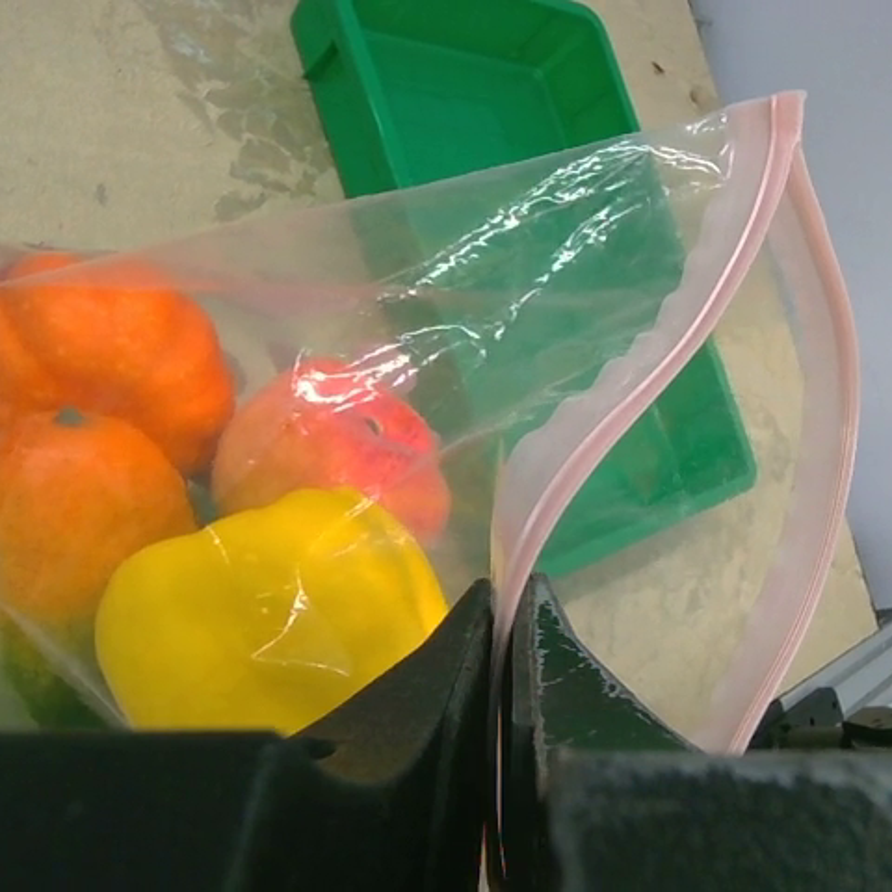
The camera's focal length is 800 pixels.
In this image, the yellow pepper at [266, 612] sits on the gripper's left.
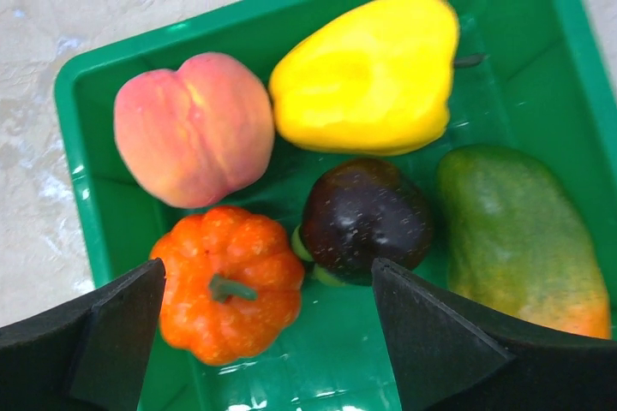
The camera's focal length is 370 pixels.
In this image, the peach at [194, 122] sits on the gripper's left.
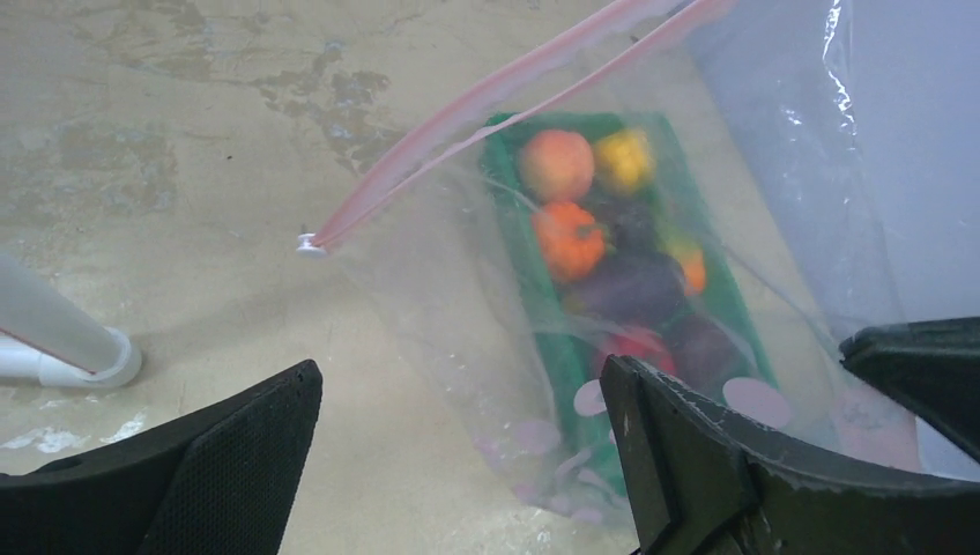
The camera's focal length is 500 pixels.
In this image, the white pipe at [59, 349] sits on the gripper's left.
